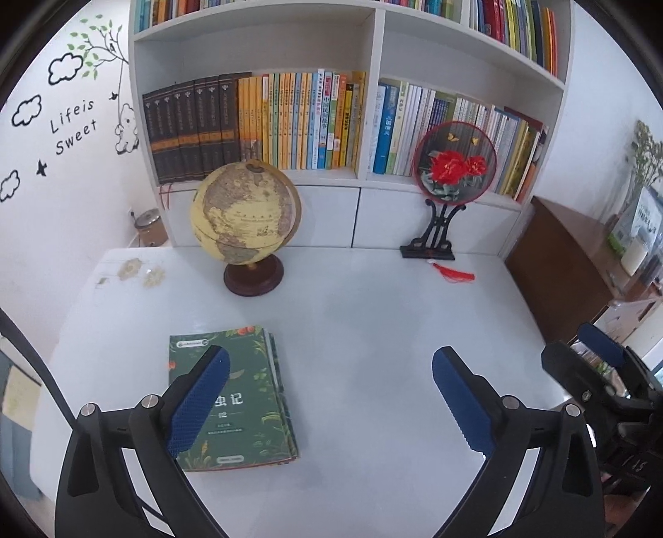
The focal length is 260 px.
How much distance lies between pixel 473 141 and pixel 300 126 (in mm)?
374

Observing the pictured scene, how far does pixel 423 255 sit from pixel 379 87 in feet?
1.400

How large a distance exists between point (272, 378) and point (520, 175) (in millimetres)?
788

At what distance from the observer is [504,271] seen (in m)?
0.638

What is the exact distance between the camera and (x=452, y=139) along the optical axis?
0.432m

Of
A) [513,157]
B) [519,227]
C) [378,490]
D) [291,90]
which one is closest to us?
[378,490]

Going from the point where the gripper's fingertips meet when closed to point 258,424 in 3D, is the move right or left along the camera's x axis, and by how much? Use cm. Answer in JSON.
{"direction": "left", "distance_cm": 9.4}

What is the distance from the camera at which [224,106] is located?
396 millimetres

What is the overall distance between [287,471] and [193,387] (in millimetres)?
327

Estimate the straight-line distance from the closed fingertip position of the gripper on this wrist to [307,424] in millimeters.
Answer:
296

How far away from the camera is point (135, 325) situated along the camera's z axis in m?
0.435

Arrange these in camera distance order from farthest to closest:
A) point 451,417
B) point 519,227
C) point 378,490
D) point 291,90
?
point 519,227, point 291,90, point 451,417, point 378,490

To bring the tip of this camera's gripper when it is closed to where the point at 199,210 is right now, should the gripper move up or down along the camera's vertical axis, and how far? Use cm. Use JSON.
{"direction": "up", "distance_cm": 14.4}

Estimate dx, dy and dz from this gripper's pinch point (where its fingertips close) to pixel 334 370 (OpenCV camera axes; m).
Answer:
(0.010, 0.128, 0.291)

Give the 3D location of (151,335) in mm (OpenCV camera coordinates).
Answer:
(-367, 123, 425)

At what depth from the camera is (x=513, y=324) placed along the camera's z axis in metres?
0.503

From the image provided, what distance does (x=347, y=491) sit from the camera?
0.273 metres

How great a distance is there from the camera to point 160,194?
0.500m

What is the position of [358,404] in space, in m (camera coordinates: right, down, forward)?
(0.048, 0.209, 0.379)

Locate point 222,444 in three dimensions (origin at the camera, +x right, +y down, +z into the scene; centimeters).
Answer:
(-14.2, 22.6, 26.6)

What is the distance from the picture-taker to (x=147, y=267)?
22.16 inches

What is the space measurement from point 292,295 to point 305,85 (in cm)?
44.5

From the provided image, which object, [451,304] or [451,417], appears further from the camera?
[451,304]

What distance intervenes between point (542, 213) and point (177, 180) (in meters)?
0.954

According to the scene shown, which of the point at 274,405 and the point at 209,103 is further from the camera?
the point at 209,103

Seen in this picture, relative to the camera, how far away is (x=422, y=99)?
0.421 metres
